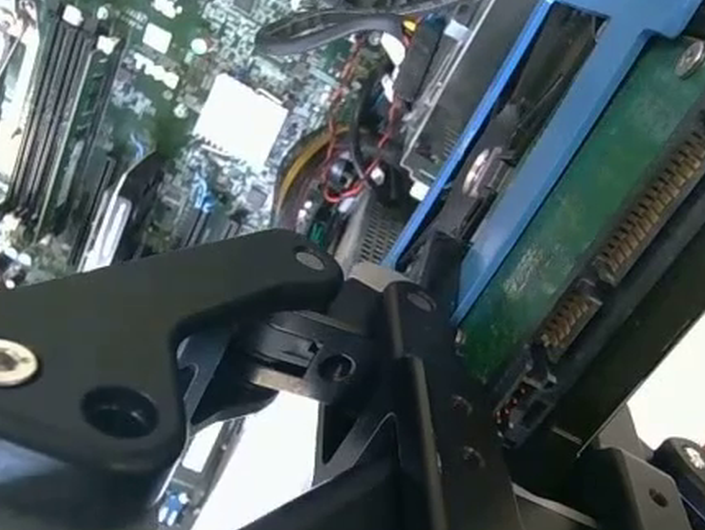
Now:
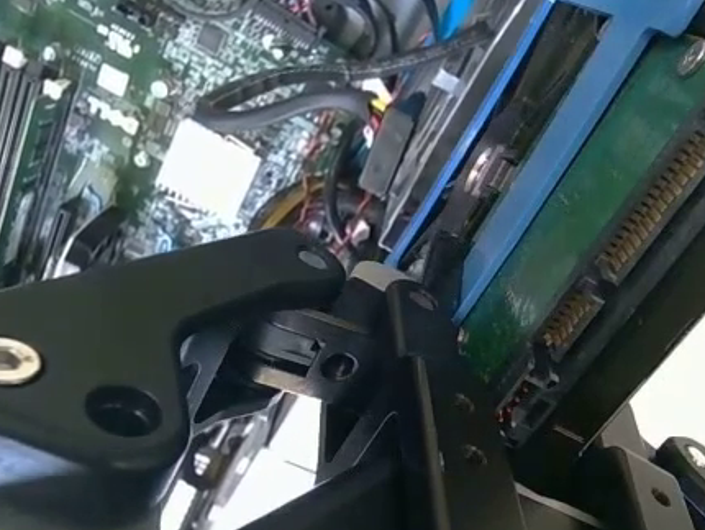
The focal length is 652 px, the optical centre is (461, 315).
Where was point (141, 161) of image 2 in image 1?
[180, 113]
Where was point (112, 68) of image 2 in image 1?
[157, 27]
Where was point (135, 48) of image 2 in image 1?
[178, 9]
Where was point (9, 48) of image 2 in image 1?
[68, 7]
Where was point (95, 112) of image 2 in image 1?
[140, 68]
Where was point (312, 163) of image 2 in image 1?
[333, 114]
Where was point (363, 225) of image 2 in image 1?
[378, 172]
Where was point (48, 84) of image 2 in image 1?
[102, 40]
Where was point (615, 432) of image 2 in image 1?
on the gripper
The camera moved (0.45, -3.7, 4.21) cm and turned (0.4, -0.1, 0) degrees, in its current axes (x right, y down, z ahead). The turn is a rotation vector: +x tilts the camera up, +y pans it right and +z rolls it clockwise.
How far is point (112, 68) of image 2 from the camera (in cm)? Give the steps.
Match in image 1: (157, 27)
Lens distortion: small
Corrected for the turn = (157, 27) rotated by (-0.4, 0.1, 0) degrees = (159, 33)
Disparity in x = 159 - 112 = 47 px
Pixels from centre = 159 - 461 = -302 px
Depth = (focal length × move right - pixels from centre × move ahead) / disparity = (652 × 0.45 - (-302) × 4.21) / 47 = (293.4 - (-1271.42)) / 47 = 1564.82 / 47 = 33.3 cm
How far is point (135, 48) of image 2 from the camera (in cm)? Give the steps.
Match in image 1: (178, 9)
Lens distortion: small
Corrected for the turn = (178, 9) rotated by (-0.4, 0.1, 0) degrees = (180, 15)
Disparity in x = 180 - 135 = 45 px
Pixels from centre = 180 - 461 = -281 px
Depth = (focal length × move right - pixels from centre × move ahead) / disparity = (652 × 0.45 - (-281) × 4.21) / 45 = (293.4 - (-1183.01)) / 45 = 1476.41 / 45 = 32.8 cm
